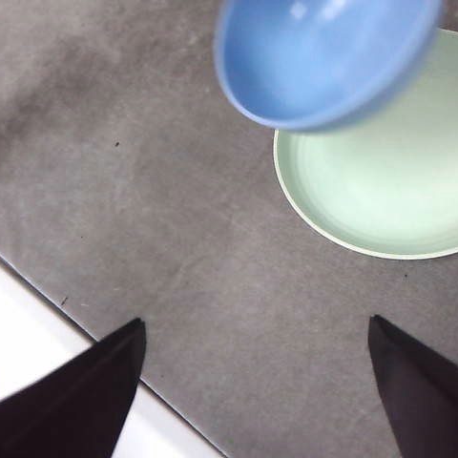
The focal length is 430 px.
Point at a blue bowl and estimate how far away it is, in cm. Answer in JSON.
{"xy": [302, 64], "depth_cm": 31.0}
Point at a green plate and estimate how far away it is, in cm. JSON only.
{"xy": [417, 181], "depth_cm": 34.0}
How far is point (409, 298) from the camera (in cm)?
31.1
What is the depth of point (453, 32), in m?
0.359
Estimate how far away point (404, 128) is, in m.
0.358
